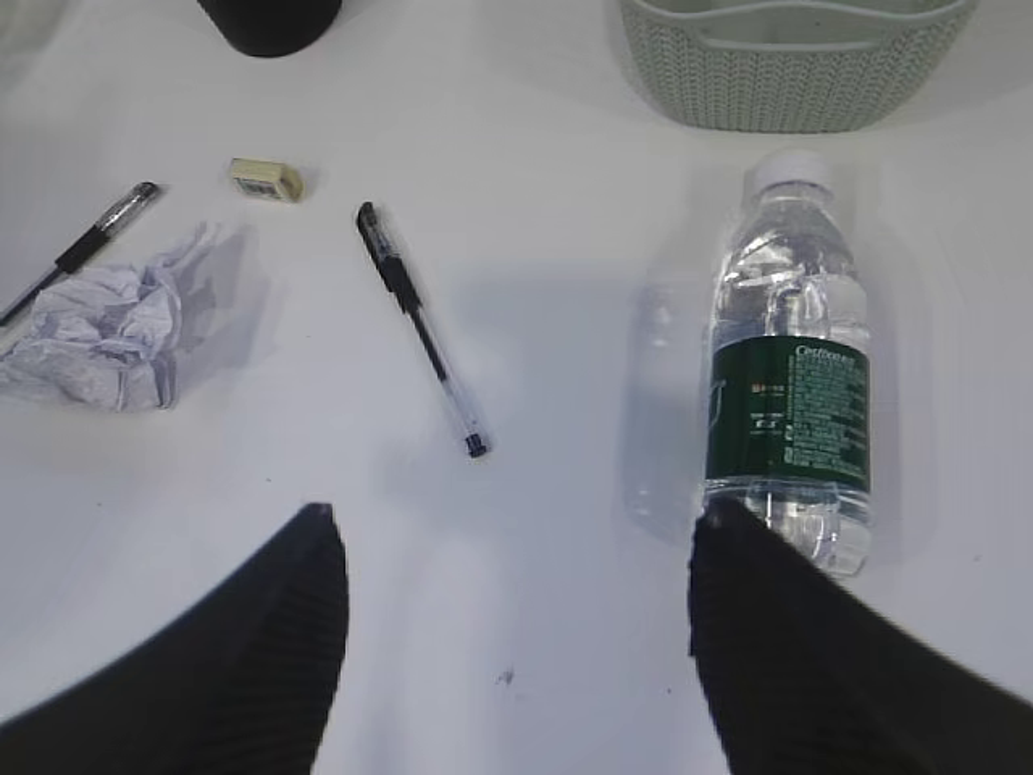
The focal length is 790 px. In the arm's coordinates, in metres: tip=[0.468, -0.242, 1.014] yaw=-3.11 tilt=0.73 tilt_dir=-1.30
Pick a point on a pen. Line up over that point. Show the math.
Pen: pixel (384, 257)
Going straight down, the gripper lands at: (614, 562)
Offset right in the picture ≈ -0.110 m
Offset up in the picture ≈ 0.153 m
Picture right, in the arm's axes = (cos(yaw), sin(yaw)) = (cos(-3.11), sin(-3.11)) = (-1.000, -0.032)
Picture up, in the arm's axes = (-sin(yaw), cos(yaw)) = (0.032, -1.000)
Move = offset right · picture right + offset up · picture up = -0.110 · (-1.000, -0.032) + 0.153 · (0.032, -1.000) = (0.115, -0.149) m
New position = tip + move = (0.468, -0.242) + (0.115, -0.149) = (0.583, -0.391) m
Length of the move = √(0.115² + (-0.149)²) = 0.188 m
Already lined up (within 0.02 m)? 0.188 ≥ 0.02, so no
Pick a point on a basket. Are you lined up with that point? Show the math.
Basket: pixel (740, 65)
Going straight down, the gripper lands at: (614, 562)
Offset right in the picture ≈ 0.065 m
Offset up in the picture ≈ 0.201 m
Picture right, in the arm's axes = (cos(yaw), sin(yaw)) = (cos(-3.11), sin(-3.11)) = (-1.000, -0.032)
Picture up, in the arm's axes = (-sin(yaw), cos(yaw)) = (0.032, -1.000)
Move = offset right · picture right + offset up · picture up = 0.065 · (-1.000, -0.032) + 0.201 · (0.032, -1.000) = (-0.059, -0.203) m
New position = tip + move = (0.468, -0.242) + (-0.059, -0.203) = (0.409, -0.445) m
Length of the move = √((-0.059)² + (-0.203)²) = 0.211 m
Lined up (within 0.02 m)? 0.211 ≥ 0.02, so no
